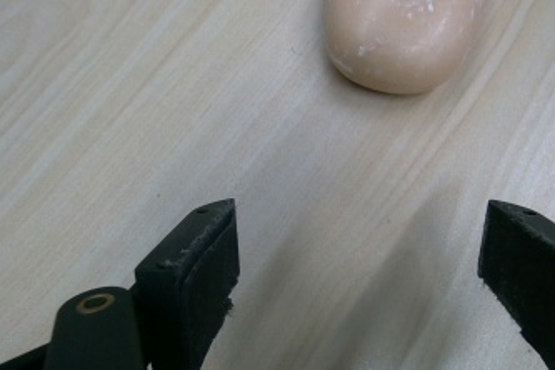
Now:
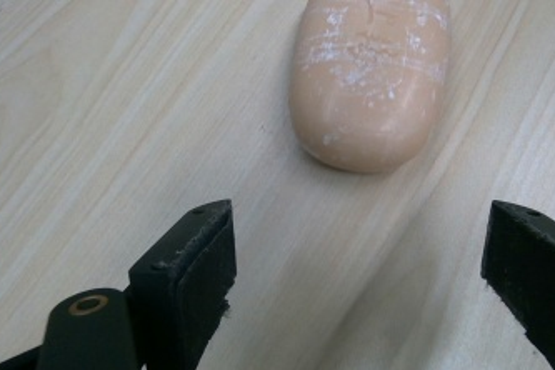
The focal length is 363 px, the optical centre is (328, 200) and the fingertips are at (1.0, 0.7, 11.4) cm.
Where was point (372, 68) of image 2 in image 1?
out of view
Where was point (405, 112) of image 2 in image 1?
[444, 26]
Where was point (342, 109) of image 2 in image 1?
[380, 18]
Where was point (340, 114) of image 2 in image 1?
[378, 23]
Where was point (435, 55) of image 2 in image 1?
out of view
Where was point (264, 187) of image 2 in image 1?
[291, 105]
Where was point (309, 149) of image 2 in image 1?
[341, 62]
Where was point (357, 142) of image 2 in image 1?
[393, 53]
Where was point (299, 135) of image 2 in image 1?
[332, 51]
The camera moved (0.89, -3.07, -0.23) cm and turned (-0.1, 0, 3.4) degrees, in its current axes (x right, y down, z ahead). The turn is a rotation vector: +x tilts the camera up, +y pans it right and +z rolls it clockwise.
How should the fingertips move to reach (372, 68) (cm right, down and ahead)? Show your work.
Match in image 1: out of view, so can't triangulate
Estimated depth ~ 12.3 cm
Right of the camera = (x - centre x) * depth / focal length = (372 - 328) * 12.3 / 363 = 1.5 cm
Down from the camera = (y - centre y) * depth / focal length = (68 - 200) * 12.3 / 363 = -4.5 cm
Offset = (right, down, depth) - fingertips = (1.5, -4.5, 12.3) - (1.0, 0.7, 11.4) = (0.5, -5.2, 0.9) cm
Between the fingers? no
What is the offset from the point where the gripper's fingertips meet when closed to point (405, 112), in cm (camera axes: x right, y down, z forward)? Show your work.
Match in image 1: (444, 26)
Lens distortion: small
Without the rotation = (444, 26) rotated by (0.1, 0, -3.4) degrees = (434, 19)
Parallax in y = 19 - 112 = -93 px
Pixels from centre = 19 - 200 = -181 px
Depth = (focal length * move down - pixels from centre * move ahead) / parallax = (363 * (-3.07) - (-181) * (-0.23)) / (-93) = (-1114.41 - 41.63) / (-93) = -1156.04 / (-93) = 12.4 cm
Right of the camera = (x - centre x) * depth / focal length = (405 - 328) * 12.4 / 363 = 2.6 cm
Down from the camera = (y - centre y) * depth / focal length = (112 - 200) * 12.4 / 363 = -3.0 cm
Offset = (right, down, depth) - fingertips = (2.6, -3.0, 12.4) - (1.0, 0.7, 11.4) = (1.6, -3.7, 1.0) cm
Between the fingers? no
